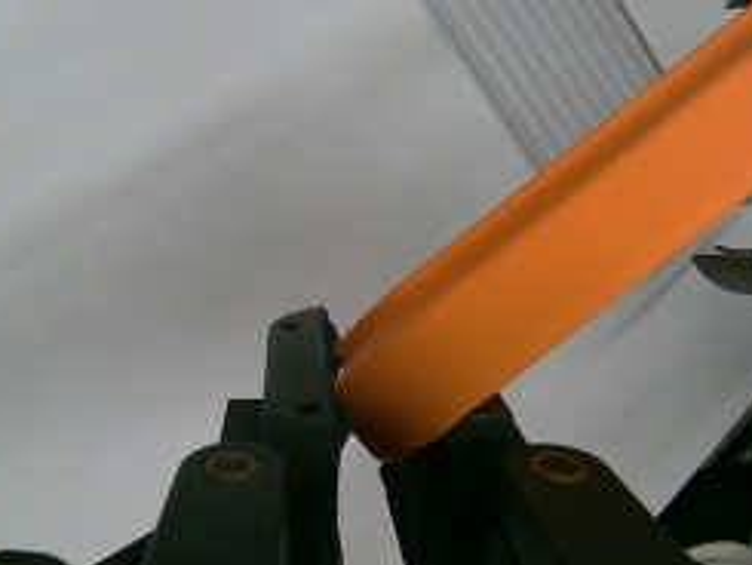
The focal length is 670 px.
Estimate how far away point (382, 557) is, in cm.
25.1
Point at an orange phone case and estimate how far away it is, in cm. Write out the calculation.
Pixel: (661, 133)
Endpoints: (582, 142), (670, 256)
Apparent span = √((670 - 582)² + (256 - 142)²) = 144 px
True span ≈ 1.7 cm
Distance = focal length · true span / apparent span = 670 · 1.7 / 144 = 7.9 cm
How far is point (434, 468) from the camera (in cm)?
8.5
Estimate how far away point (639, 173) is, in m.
0.075
